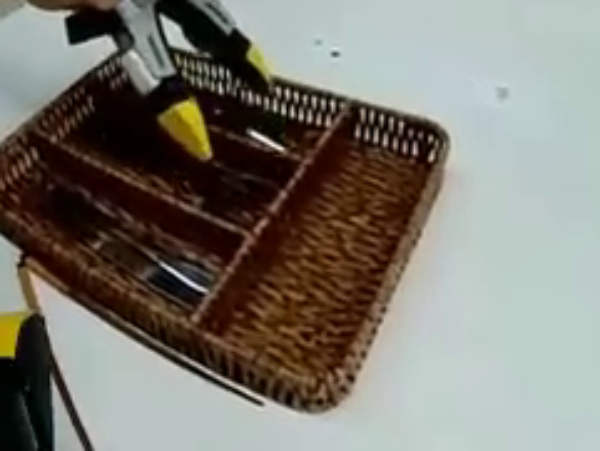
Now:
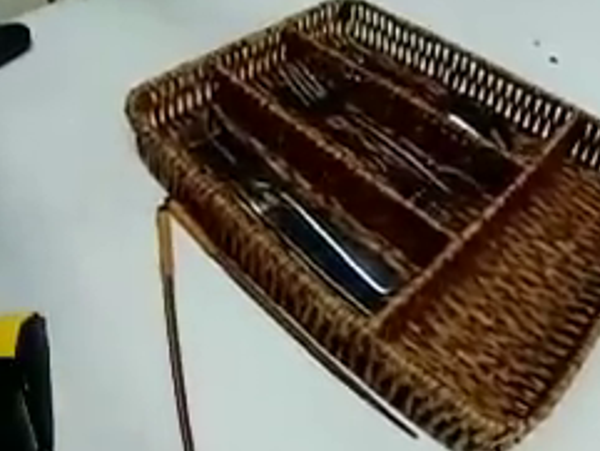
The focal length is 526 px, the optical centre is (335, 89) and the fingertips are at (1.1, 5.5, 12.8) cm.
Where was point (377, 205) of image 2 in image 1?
[183, 221]
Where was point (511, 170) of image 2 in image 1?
[292, 166]
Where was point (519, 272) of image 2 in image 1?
[320, 251]
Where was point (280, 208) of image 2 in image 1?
[113, 242]
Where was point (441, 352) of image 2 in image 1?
[266, 331]
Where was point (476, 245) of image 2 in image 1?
[274, 236]
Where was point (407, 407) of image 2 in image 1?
[246, 381]
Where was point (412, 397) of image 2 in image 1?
[245, 372]
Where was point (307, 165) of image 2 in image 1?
[125, 200]
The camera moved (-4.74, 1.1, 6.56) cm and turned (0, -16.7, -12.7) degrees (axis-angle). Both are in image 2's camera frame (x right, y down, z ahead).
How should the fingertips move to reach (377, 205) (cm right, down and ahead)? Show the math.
Match in image 1: (183, 221)
Lens distortion: too large to triangulate
Estimated depth ≈ 33.4 cm
Right of the camera = (x - centre x) × depth / focal length = (377 - 335) × 33.4 / 526 = 2.7 cm
Down from the camera = (y - centre y) × depth / focal length = (205 - 89) × 33.4 / 526 = 7.4 cm
From the fingertips = (right, down, depth) - fingertips = (2.7, 7.4, 33.4) - (1.1, 5.5, 12.8) = (1.6, 1.9, 20.6) cm
Between the fingers? no
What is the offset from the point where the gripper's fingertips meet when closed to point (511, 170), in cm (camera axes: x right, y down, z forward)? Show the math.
Match in image 1: (292, 166)
Lens distortion: too large to triangulate
Estimated depth ≈ 35.1 cm
Right of the camera ≈ 12.3 cm
Down from the camera ≈ 5.7 cm
From the fingertips = (right, down, depth) - fingertips = (12.3, 5.7, 35.1) - (1.1, 5.5, 12.8) = (11.2, 0.2, 22.3) cm
Between the fingers? no
